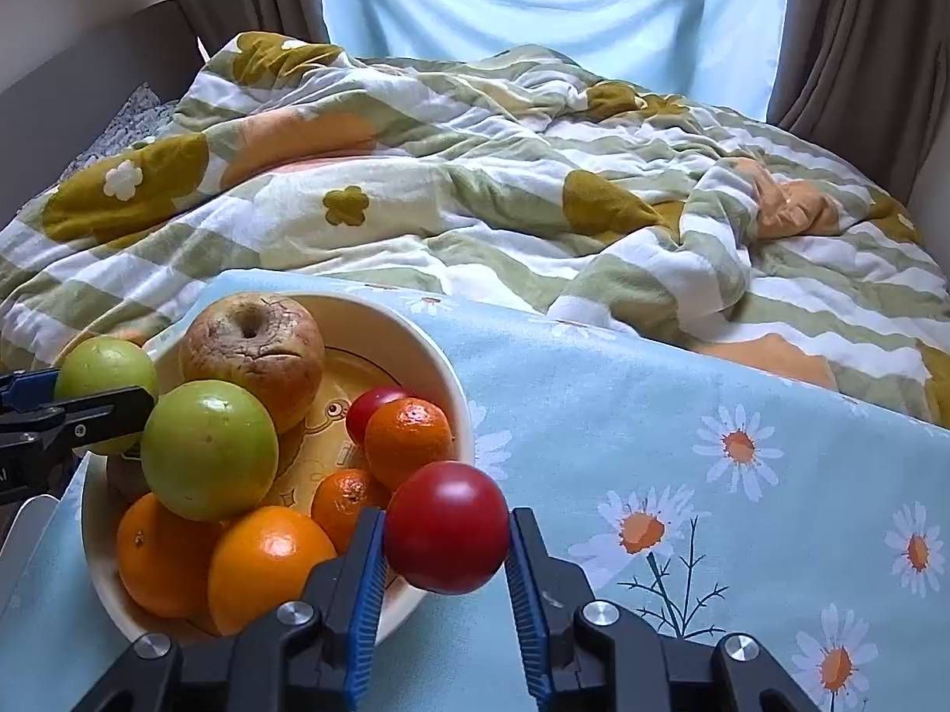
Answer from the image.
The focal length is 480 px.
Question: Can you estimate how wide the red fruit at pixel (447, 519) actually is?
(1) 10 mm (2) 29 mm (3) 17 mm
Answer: (2)

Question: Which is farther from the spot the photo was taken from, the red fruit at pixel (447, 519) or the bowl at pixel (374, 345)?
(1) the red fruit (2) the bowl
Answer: (2)

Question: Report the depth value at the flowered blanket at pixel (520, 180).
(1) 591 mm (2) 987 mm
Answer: (1)

